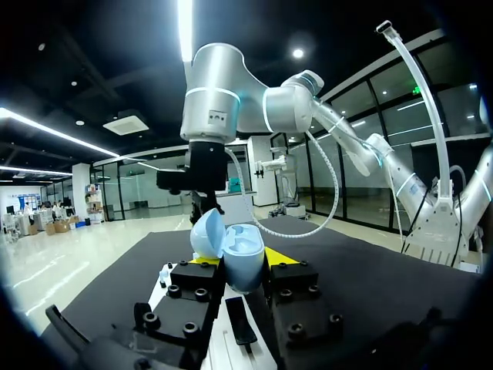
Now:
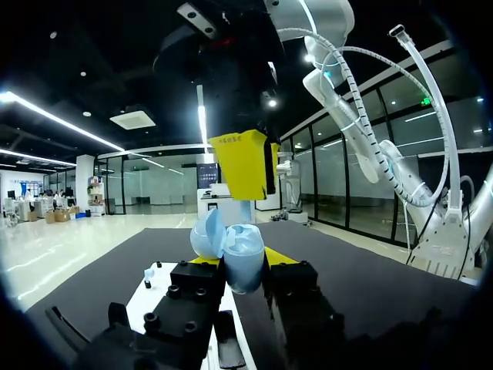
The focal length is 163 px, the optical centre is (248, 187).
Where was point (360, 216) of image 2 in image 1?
[357, 206]
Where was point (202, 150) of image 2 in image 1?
hidden
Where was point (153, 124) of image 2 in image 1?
[146, 128]
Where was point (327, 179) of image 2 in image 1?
[322, 171]
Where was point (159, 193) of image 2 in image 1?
[157, 196]
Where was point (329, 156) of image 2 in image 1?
[323, 149]
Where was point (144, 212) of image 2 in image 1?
[143, 216]
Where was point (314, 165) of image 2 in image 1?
[309, 158]
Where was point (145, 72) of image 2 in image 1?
[136, 77]
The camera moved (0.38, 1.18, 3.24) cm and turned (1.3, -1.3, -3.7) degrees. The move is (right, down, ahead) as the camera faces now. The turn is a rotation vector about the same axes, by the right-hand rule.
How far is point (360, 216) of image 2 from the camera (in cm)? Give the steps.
In image 1: (357, 206)
Lens distortion: too large to triangulate
Depth ≈ 199.2 cm
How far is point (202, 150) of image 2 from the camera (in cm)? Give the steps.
In image 1: hidden, so can't triangulate
Depth ≈ 452.8 cm
